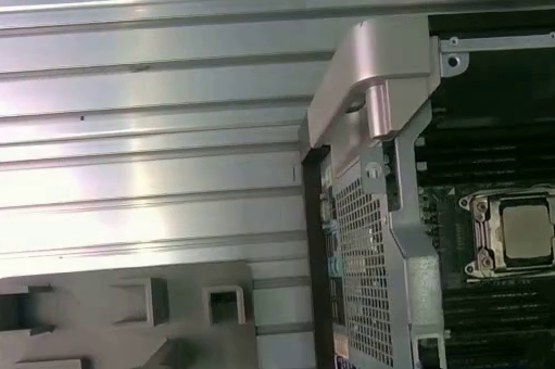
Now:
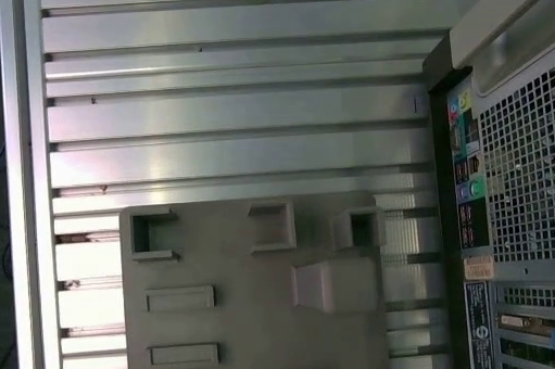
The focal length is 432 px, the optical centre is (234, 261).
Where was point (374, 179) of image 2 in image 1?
[252, 246]
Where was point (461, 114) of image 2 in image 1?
[327, 188]
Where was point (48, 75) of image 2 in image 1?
out of view
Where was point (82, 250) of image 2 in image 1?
out of view
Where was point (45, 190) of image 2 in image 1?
out of view
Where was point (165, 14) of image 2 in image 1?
[44, 84]
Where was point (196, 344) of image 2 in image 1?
out of view
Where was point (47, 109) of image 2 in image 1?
out of view
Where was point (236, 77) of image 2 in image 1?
[113, 146]
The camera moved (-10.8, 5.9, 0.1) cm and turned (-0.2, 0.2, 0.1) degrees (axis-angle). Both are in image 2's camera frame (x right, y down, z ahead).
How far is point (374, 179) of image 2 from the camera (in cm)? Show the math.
Match in image 1: (252, 246)
Lens distortion: small
With the camera's turn undone = (252, 246) rotated by (0.2, -0.2, -0.1) degrees = (250, 244)
Shift in x = 250 − 374 = -124 px
Pixels from centre = 250 − 234 = 16 px
Depth = (focal length × move right − pixels from centre × move ahead) ÷ shift = (432 × (-10.8) − 16 × 0.1) ÷ (-124) = (-4665.6 − 1.6) ÷ (-124) = -4667.2 ÷ (-124) = 37.6 cm
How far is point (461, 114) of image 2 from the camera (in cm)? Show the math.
Match in image 1: (327, 188)
Lens distortion: small
With the camera's turn undone = (327, 188) rotated by (0.2, -0.2, -0.1) degrees = (325, 186)
Shift in x = 325 − 461 = -136 px
Pixels from centre = 325 − 234 = 91 px
Depth = (focal length × move right − pixels from centre × move ahead) ÷ shift = (432 × (-10.8) − 91 × 0.1) ÷ (-136) = (-4665.6 − 9.1) ÷ (-136) = -4674.7 ÷ (-136) = 34.4 cm
